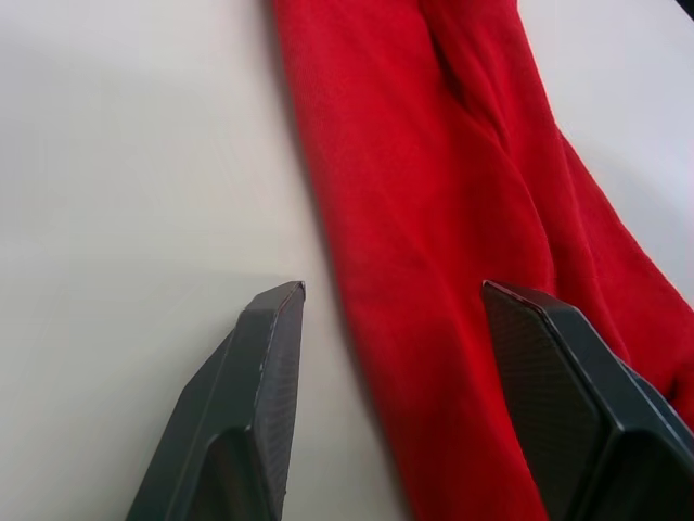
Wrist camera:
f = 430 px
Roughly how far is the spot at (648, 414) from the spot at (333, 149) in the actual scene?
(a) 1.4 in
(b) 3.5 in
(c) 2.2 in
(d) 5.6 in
b
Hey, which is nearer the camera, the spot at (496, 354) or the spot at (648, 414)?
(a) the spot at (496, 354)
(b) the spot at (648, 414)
b
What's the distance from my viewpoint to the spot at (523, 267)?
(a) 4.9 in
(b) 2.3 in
a
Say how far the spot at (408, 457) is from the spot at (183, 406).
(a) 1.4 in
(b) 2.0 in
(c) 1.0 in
b
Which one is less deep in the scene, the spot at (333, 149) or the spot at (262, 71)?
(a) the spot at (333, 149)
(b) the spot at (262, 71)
a
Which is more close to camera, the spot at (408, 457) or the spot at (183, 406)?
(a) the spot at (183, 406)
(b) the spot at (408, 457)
a
